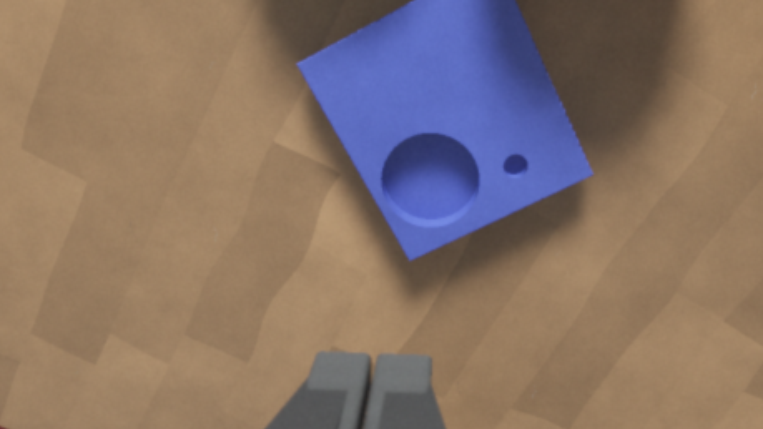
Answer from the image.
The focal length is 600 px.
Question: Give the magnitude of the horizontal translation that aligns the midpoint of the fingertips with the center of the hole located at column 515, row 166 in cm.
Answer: 5 centimeters.

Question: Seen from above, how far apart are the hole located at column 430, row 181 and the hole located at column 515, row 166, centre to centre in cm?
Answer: 4 centimeters.

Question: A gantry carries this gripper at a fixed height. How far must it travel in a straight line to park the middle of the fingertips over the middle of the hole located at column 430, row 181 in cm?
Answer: 3 centimeters.

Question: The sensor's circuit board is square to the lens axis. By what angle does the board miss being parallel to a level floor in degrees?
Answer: 21°.

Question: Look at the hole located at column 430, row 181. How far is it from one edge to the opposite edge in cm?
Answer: 5 centimeters.

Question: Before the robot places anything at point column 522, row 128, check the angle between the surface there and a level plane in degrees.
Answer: 0°.

